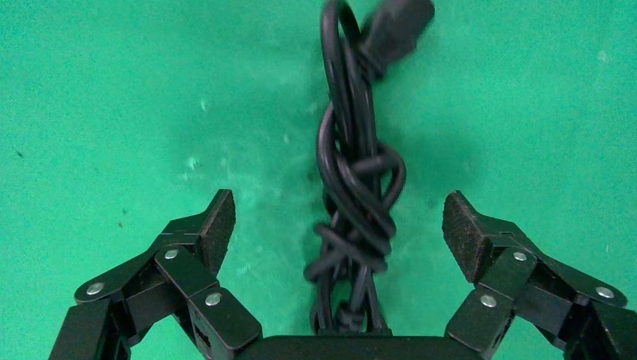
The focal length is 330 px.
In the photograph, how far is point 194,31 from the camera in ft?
0.512

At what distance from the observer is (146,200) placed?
177 mm

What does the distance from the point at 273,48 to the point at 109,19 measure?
0.078 m

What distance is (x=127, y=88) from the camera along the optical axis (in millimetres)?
162

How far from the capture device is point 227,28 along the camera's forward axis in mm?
156

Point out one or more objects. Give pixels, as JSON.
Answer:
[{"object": "knotted power cord", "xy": [356, 195]}]

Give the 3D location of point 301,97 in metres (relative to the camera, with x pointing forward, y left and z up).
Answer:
(0.164, 0.009, 0.044)

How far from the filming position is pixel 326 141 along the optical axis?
14.5 centimetres

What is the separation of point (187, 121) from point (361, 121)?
0.291 feet

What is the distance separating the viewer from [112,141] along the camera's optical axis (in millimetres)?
168

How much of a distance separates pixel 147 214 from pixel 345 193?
111 millimetres

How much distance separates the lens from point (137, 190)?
0.575 feet

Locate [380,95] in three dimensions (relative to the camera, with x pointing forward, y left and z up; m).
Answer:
(0.171, -0.032, 0.046)

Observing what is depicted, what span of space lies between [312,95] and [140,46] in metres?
0.086

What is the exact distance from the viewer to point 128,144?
16.9cm
